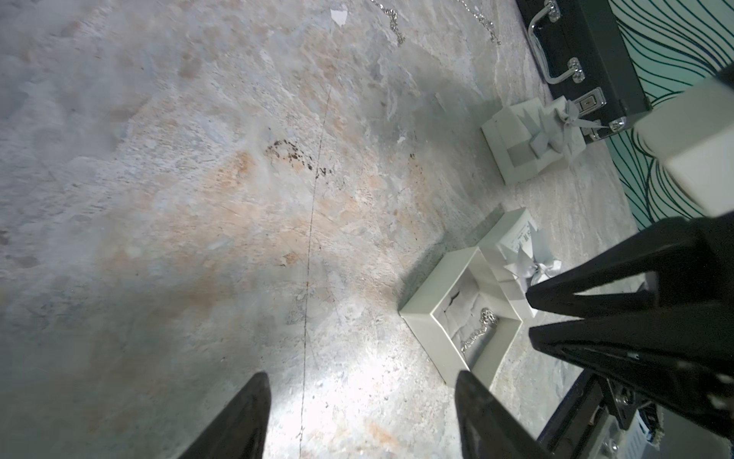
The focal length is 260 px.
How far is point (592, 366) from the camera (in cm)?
14.5
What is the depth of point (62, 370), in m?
0.11
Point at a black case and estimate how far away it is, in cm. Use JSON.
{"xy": [585, 35], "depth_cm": 36.7}
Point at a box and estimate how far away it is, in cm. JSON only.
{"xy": [465, 262], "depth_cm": 20.3}
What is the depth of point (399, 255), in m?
0.20
